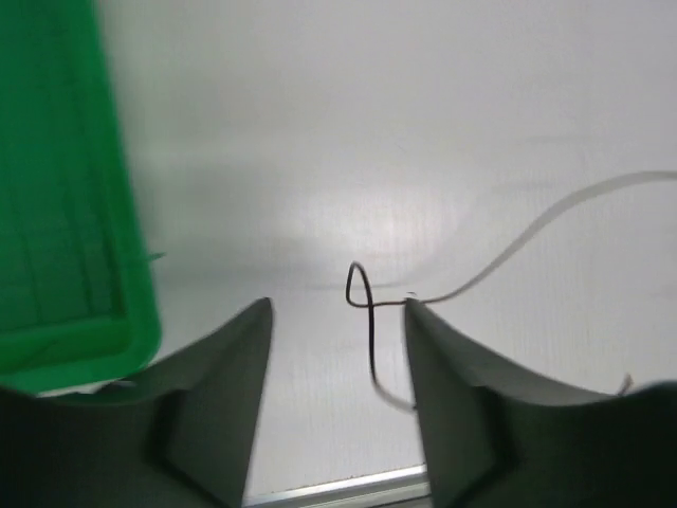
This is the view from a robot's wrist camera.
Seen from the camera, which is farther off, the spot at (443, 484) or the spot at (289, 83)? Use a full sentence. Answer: Depth comparison of the spot at (443, 484) and the spot at (289, 83): the farther is the spot at (289, 83).
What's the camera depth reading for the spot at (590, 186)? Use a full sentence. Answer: The spot at (590, 186) appears at a camera distance of 26.9 centimeters.
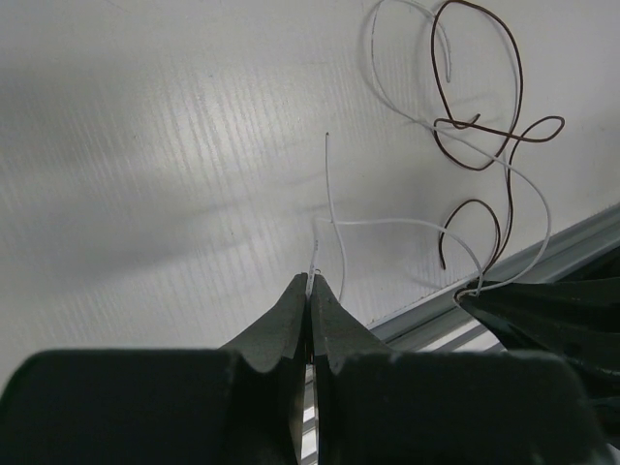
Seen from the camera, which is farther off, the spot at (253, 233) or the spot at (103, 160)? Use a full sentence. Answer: Depth comparison of the spot at (253, 233) and the spot at (103, 160): the farther is the spot at (253, 233).
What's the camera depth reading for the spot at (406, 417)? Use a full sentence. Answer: The spot at (406, 417) appears at a camera distance of 2.9 centimeters.
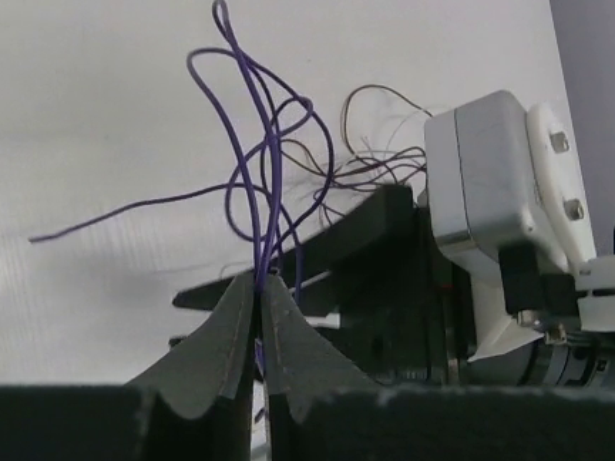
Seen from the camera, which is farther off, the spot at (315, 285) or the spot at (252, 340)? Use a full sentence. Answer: Depth comparison of the spot at (315, 285) and the spot at (252, 340): the farther is the spot at (315, 285).
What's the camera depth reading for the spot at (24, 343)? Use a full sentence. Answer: The spot at (24, 343) appears at a camera distance of 29.2 centimeters.
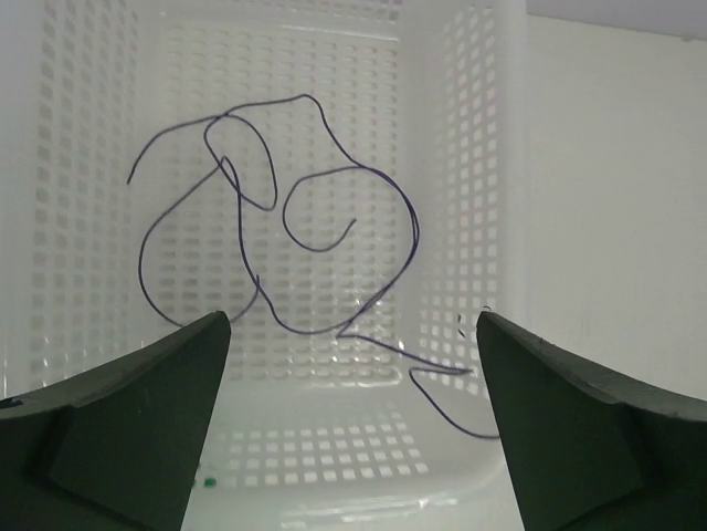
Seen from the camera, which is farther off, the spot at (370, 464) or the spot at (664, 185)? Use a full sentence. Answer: Depth comparison of the spot at (370, 464) and the spot at (664, 185): the farther is the spot at (664, 185).
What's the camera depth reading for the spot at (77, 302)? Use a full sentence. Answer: The spot at (77, 302) appears at a camera distance of 24.5 centimeters.
